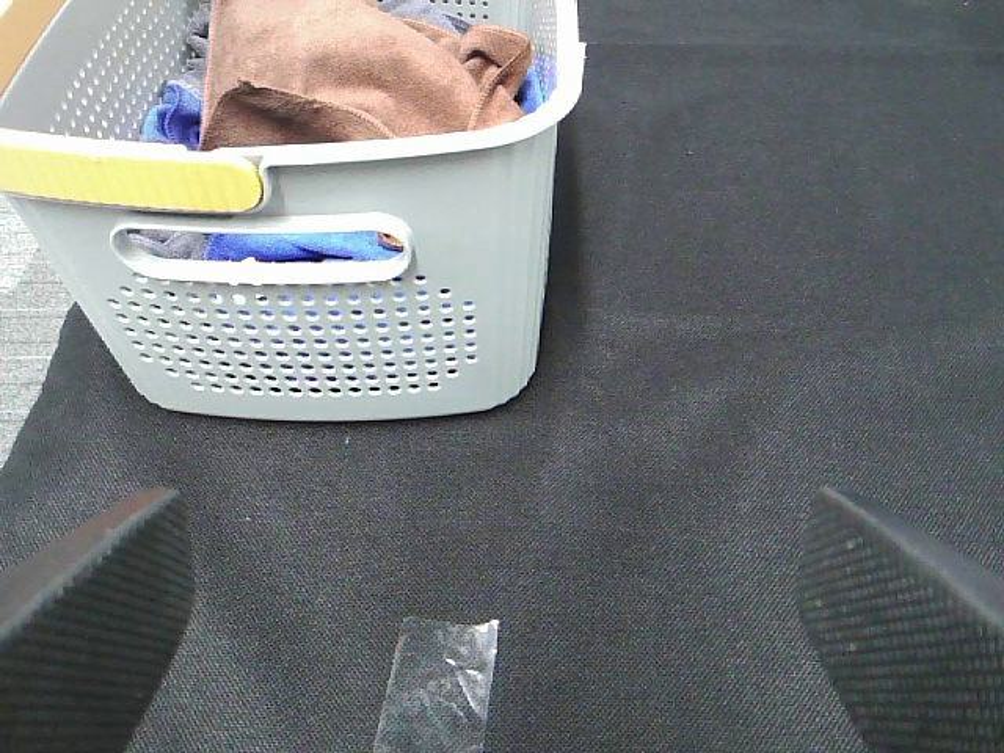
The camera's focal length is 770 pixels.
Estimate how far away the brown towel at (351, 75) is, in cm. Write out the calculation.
Actual size: about 20.4 cm
Opposite edges: (206, 75), (523, 75)
Size in the image = 523 - 206 = 317 px
Distance from the camera = focal length * actual size / size in the image = 770 * 20.4 / 317 = 49.6 cm
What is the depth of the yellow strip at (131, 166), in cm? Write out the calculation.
Actual size: about 2.5 cm
Opposite edges: (128, 207), (134, 141)
Size in the image = sqrt((134 - 128)^2 + (207 - 141)^2) = 66 px
Distance from the camera = focal length * actual size / size in the image = 770 * 2.5 / 66 = 29.2 cm
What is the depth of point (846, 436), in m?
0.422
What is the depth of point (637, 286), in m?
0.498
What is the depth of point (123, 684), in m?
0.101
